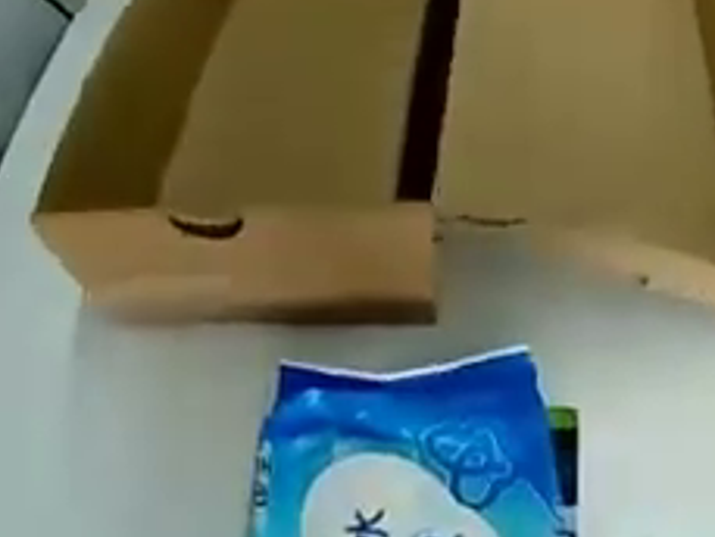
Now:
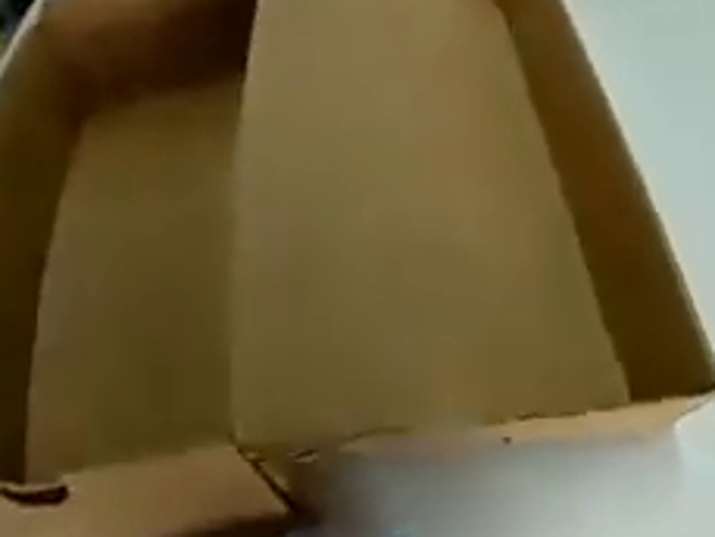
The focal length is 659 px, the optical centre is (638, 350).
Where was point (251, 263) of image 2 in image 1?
[465, 76]
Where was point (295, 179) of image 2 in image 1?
[506, 23]
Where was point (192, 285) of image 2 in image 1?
[358, 101]
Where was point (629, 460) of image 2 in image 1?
out of view
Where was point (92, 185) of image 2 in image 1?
out of view
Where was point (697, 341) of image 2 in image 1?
out of view
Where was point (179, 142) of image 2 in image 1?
out of view
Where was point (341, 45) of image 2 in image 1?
out of view
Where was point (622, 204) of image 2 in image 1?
out of view
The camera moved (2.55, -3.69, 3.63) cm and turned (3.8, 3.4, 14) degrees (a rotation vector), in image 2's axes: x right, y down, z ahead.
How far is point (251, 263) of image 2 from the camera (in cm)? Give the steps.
In image 1: (465, 76)
Lens distortion: too large to triangulate
Depth by eye ~ 17.5 cm
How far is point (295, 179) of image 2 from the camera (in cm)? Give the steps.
In image 1: (506, 23)
Lens distortion: too large to triangulate
Depth by eye ~ 20.1 cm
